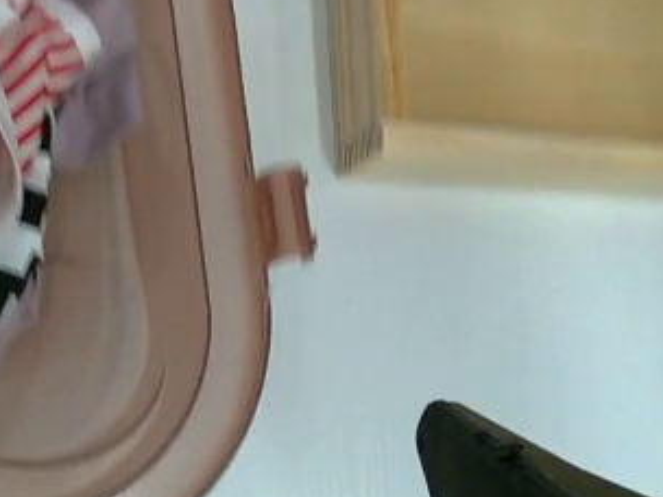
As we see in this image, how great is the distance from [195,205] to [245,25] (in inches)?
6.56

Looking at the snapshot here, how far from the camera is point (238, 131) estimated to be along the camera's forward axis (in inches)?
13.40

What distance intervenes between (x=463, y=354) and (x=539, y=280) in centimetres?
7.1

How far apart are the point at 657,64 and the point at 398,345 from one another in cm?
27.1

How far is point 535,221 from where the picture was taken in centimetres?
53.0

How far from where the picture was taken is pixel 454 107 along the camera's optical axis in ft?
1.695

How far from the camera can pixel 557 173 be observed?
504mm

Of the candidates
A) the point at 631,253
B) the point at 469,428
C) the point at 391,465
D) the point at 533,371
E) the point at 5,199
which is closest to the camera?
the point at 469,428

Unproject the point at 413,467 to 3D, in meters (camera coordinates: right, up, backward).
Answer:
(0.043, -0.117, -0.460)

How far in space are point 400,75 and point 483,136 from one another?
2.13 inches

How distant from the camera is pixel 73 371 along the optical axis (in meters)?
0.375

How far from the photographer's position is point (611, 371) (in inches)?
20.93

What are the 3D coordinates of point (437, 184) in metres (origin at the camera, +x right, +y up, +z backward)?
(0.058, 0.036, -0.502)

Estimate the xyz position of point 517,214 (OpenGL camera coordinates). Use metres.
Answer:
(0.107, 0.019, -0.526)

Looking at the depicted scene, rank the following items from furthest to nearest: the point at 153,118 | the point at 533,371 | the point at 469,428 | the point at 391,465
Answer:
1. the point at 533,371
2. the point at 391,465
3. the point at 153,118
4. the point at 469,428

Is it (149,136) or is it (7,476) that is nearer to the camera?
(7,476)

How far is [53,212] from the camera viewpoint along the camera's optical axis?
1.285ft

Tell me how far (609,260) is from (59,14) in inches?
14.15

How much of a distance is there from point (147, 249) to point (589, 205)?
0.288 m

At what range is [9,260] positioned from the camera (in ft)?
1.030

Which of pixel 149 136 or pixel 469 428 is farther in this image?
pixel 149 136

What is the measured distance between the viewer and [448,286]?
494mm

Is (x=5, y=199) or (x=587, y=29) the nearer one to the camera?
(x=5, y=199)
